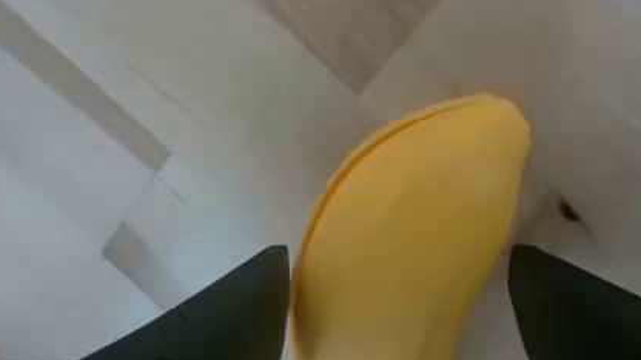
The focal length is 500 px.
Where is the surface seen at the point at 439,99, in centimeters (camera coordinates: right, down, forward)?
(2.5, -1.7, 10.1)

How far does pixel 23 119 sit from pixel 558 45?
13.3 centimetres

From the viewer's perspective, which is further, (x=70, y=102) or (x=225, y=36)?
(x=70, y=102)

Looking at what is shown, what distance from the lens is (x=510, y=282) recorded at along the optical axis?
103 millimetres

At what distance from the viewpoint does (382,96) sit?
10.5 cm

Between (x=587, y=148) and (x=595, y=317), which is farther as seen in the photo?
(x=587, y=148)

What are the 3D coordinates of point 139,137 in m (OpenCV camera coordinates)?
(-0.045, -0.011, 0.129)

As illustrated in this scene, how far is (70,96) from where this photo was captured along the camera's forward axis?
0.430 ft

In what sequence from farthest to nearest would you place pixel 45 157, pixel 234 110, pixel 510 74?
1. pixel 45 157
2. pixel 234 110
3. pixel 510 74

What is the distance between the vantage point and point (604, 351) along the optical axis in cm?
7.0

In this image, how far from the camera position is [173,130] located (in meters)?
0.12

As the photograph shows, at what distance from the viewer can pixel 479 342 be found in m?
0.12

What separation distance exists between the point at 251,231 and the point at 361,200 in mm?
45

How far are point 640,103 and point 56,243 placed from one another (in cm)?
15.4

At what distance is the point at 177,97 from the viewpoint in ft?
0.40

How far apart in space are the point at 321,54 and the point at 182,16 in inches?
1.30

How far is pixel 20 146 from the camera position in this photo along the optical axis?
14.2cm

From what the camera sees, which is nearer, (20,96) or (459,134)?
(459,134)

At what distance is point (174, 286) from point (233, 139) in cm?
5.0

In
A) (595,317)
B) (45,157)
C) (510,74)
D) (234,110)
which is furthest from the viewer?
(45,157)

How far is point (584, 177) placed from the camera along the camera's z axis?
9.8cm

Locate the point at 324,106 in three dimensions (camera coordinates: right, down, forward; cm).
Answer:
(0.1, -1.6, 11.0)

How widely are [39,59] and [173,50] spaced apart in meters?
0.04
